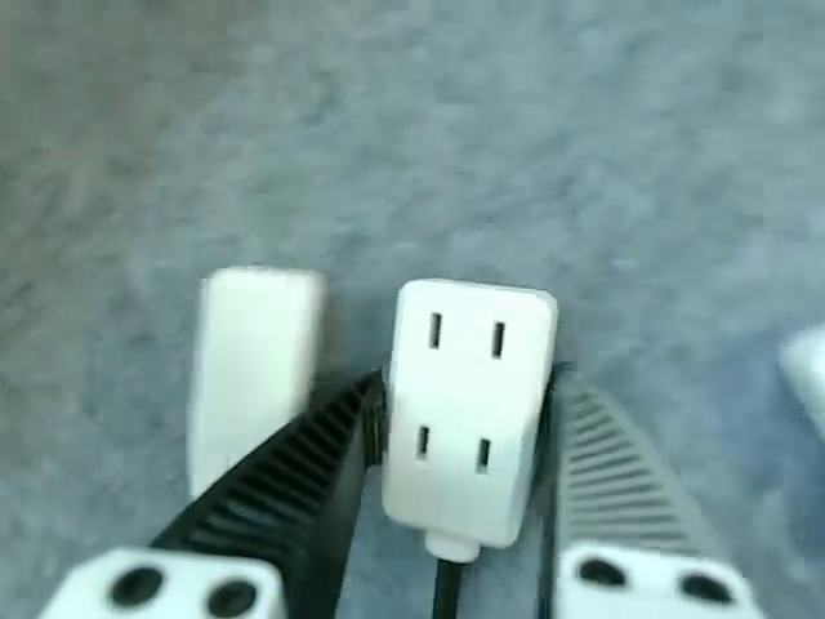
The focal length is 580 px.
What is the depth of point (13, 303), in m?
0.16
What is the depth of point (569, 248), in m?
0.12
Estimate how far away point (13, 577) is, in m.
0.16
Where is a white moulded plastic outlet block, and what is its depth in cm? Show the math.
Pixel: (473, 344)
Endpoints: (448, 559), (480, 285)
Size in pixels = √((480 − 448)² + (559 − 285)²) = 276 px
Real size ≈ 5.5 cm
Distance = focal length × real size ÷ size in pixels = 580 × 5.5 ÷ 276 = 11.6 cm
